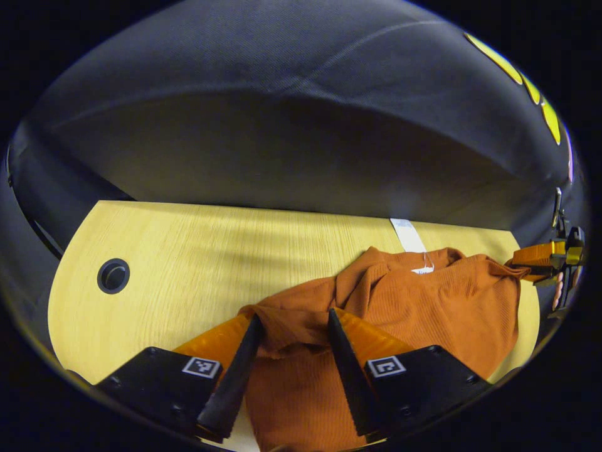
> depth of the rust-orange ribbed garment at column 438, row 307
A rough figure will do.
The distance from the camera to the rust-orange ribbed garment at column 438, row 307 is 7 inches.
> What's the spatial distance between the light wooden table at column 182, row 263 and the rust-orange ribbed garment at column 438, row 307? A rough figure will do.
From the light wooden table at column 182, row 263 to the rust-orange ribbed garment at column 438, row 307 it is 12 inches.
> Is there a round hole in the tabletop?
Yes, there is a round, dark-rimmed hole on the left side of the tabletop.
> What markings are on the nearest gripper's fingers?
Each finger has a square black-and-white marker on it.
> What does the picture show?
A gripper holds a rust-orange ribbed garment over a light wooden table, with another gripper at the right and a dark backdrop behind.
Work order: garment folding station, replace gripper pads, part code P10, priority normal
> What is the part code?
P10
> How far apart are point column 322, row 85 and point column 450, row 172 in real space, point to point? A rough figure will do.
From point column 322, row 85 to point column 450, row 172 it is 7 inches.
> Is point column 322, row 85 further away from the camera than point column 317, row 303? True or false?
false
